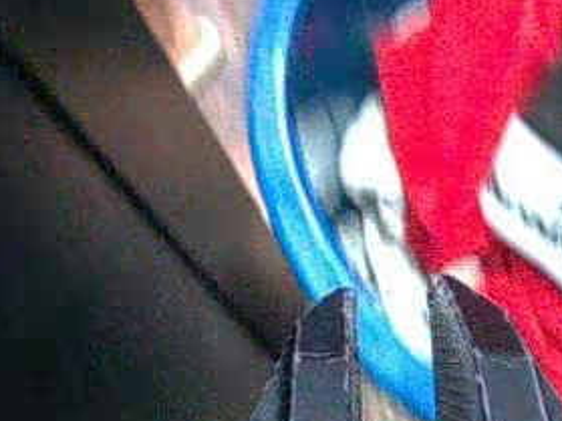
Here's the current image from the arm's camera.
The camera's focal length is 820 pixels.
In this photo, of point [184, 3] and point [546, 176], the one closer to the camera is point [546, 176].
Of the two, point [200, 293] and point [299, 218], the one nearest the camera is point [299, 218].
Going straight from point [184, 3] to point [200, 293] covers 63 cm.
As the crow flies, point [385, 75] to point [546, 176] is 8 cm.
The direct distance between point [415, 121] and point [355, 57] works out to 4 cm.
The camera is separated from point [385, 75] by 32 cm.
